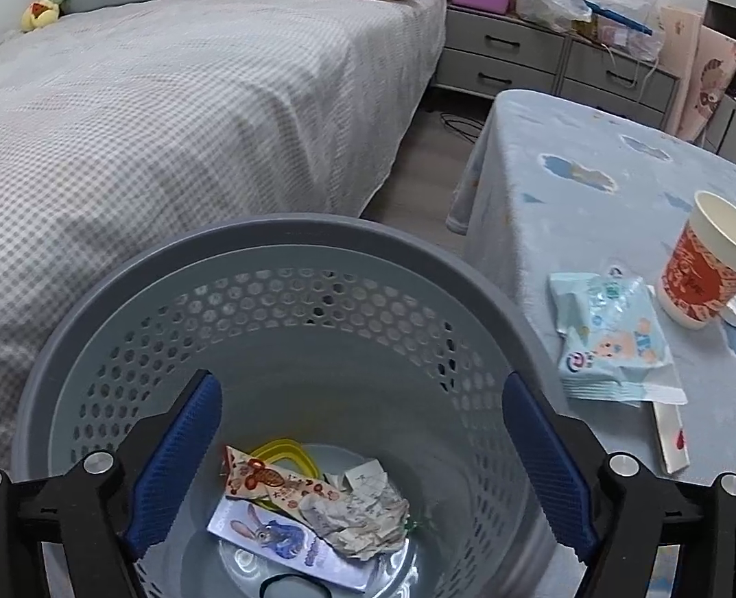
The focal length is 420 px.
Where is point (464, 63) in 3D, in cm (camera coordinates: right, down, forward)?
(35.6, -85.6, 134.4)

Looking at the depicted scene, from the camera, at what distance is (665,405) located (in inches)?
7.12

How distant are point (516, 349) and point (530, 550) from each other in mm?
100

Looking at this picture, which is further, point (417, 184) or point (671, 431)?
point (417, 184)

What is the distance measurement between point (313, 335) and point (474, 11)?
142.7 centimetres

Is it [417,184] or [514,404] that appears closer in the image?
[514,404]

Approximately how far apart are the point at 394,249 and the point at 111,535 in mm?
217

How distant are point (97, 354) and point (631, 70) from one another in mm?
1693

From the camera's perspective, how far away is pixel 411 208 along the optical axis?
1.043 metres

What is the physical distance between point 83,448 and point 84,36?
2.421ft

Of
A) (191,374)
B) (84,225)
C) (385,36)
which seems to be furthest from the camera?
(385,36)

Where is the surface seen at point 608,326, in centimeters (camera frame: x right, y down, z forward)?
(13.0, 1.6, 20.1)

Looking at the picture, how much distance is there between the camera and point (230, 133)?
1.028ft

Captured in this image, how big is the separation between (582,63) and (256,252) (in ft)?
4.941

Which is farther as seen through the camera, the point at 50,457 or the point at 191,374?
the point at 191,374

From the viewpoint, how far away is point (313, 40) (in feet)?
1.483

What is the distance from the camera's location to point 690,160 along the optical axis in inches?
18.85

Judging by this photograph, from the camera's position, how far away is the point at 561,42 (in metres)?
1.178

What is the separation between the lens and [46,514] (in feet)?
0.180

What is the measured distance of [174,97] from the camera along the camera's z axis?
286 millimetres

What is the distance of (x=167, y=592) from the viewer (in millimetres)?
181

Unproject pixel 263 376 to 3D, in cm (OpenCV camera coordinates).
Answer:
(-8.5, 6.4, 33.4)

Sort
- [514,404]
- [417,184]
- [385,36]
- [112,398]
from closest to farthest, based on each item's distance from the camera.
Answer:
[514,404]
[112,398]
[385,36]
[417,184]
